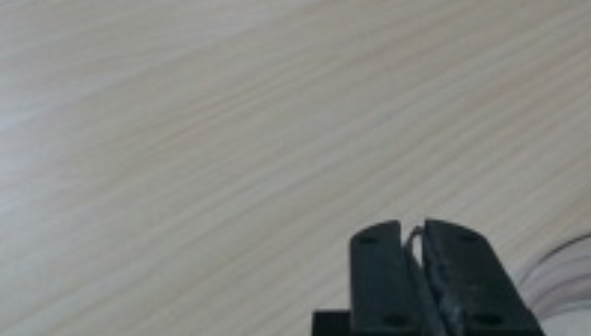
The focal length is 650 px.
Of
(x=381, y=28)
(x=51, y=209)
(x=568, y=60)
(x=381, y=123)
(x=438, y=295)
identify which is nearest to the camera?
(x=438, y=295)

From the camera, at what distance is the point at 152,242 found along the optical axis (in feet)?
0.95

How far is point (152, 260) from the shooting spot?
0.28 meters

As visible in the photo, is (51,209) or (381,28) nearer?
(51,209)

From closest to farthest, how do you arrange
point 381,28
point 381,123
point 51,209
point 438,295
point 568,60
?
point 438,295
point 51,209
point 381,123
point 568,60
point 381,28

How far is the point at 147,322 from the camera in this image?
0.26 metres

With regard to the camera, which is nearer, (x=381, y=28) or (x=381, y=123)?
(x=381, y=123)

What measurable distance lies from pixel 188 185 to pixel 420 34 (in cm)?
17.2

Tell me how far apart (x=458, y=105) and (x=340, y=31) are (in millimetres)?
94

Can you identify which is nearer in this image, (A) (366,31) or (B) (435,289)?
(B) (435,289)

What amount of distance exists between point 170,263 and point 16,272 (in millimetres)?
64

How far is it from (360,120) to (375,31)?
0.266ft

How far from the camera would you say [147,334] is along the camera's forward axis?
256mm

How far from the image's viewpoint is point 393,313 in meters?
0.08

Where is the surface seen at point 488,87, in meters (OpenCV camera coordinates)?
(0.106, -0.044, 0.351)

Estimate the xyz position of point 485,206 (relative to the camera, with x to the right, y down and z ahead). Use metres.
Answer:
(0.088, 0.018, 0.291)

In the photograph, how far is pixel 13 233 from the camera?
29.7cm

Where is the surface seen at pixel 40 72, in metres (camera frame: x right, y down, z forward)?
(-0.139, -0.051, 0.378)

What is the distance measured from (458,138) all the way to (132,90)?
177 millimetres

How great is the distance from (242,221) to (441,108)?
0.12 metres

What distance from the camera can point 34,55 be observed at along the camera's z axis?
391 mm

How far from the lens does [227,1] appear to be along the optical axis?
1.391 feet

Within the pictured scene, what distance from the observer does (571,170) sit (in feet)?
0.99
